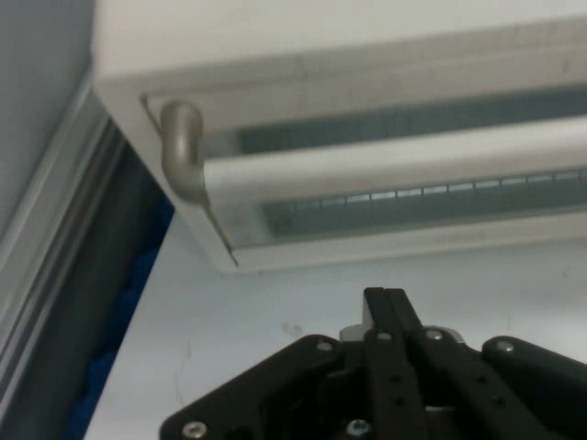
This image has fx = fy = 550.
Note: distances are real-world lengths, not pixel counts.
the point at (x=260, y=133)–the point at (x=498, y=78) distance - 0.13 m.
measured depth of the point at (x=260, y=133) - 0.31 m.
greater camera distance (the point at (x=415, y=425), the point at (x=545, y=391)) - The point at (x=545, y=391).
